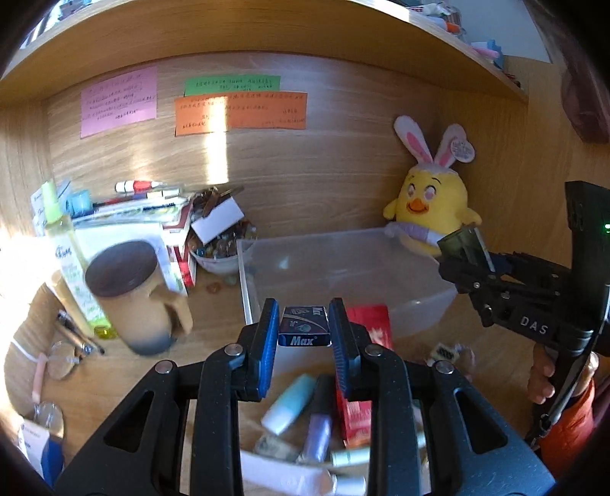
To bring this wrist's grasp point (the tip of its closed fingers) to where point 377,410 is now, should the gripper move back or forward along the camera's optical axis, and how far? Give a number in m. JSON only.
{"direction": "back", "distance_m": 0.082}

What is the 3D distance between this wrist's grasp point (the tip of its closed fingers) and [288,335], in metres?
0.028

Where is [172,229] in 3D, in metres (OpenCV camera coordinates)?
(-0.161, -0.023, 0.254)

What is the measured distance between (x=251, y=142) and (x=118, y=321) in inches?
12.30

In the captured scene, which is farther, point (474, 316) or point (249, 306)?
point (474, 316)

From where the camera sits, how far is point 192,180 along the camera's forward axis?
0.338m

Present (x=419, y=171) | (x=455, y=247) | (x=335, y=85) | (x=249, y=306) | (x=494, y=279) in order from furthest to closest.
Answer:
(x=419, y=171)
(x=335, y=85)
(x=249, y=306)
(x=455, y=247)
(x=494, y=279)

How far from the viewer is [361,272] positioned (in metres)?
0.382

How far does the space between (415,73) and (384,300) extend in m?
0.415

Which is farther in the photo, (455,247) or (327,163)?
(327,163)

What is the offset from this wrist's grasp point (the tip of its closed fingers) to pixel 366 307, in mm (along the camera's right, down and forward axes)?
(55, 18, 69)

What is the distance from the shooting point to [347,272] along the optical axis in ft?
1.248

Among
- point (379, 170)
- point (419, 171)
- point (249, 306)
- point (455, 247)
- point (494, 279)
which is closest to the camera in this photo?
point (494, 279)

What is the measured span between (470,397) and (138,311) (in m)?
0.253

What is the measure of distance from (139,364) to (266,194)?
1.082 ft

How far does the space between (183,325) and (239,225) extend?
0.198 metres

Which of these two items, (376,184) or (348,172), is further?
(376,184)

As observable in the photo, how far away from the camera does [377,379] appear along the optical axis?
6.2 centimetres

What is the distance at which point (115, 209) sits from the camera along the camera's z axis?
22.9 centimetres

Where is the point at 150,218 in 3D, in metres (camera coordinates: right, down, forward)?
(-0.175, -0.034, 0.224)

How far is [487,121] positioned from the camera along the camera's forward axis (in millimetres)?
298

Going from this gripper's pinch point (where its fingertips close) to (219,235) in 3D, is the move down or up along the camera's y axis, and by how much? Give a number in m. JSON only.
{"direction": "up", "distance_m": 0.052}

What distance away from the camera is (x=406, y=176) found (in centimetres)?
47.0

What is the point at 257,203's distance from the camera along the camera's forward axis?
39.8 cm

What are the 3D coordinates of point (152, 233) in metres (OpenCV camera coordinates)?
(-0.171, -0.016, 0.224)

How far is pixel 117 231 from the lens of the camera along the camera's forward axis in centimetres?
20.1

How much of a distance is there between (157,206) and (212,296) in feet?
0.492
